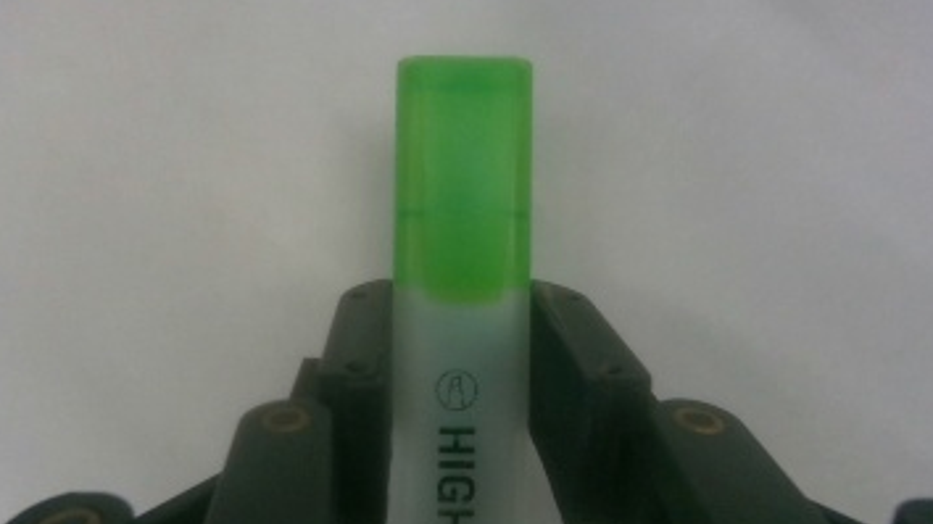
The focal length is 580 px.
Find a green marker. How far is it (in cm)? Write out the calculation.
Pixel: (465, 96)
Opposite edges: (392, 329), (527, 331)
Size in pixels = √((527 − 392)² + (331 − 329)²) = 135 px
True size ≈ 1.9 cm
Distance = focal length × true size / size in pixels = 580 × 1.9 / 135 = 8.2 cm
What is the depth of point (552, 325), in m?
0.080
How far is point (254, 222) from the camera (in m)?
0.136
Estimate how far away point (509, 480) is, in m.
0.083
